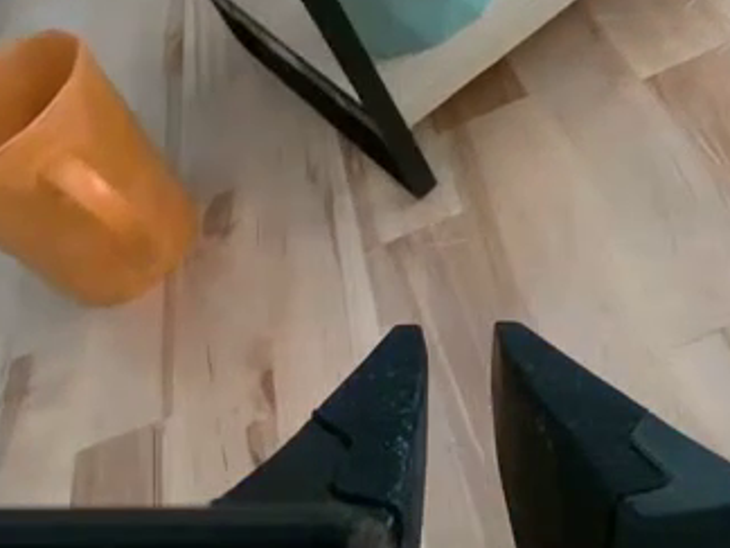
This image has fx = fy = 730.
### How far does the point at 113,57 lie from the point of view of this shot?
approx. 50.0 cm

### How far does the point at 298,260 lie from the point of view of this shot?
approx. 31.4 cm

### How far does the point at 620,228 lie from the point of view of this shot?
approx. 25.9 cm

### How far does the point at 152,476 lie from the point of view of this shot?
approx. 27.7 cm

### How far does the point at 406,48 lie from the point of view of this shot?
approx. 28.7 cm

### How far does the point at 82,68 lie from the point of view of this shot?
approx. 28.1 cm

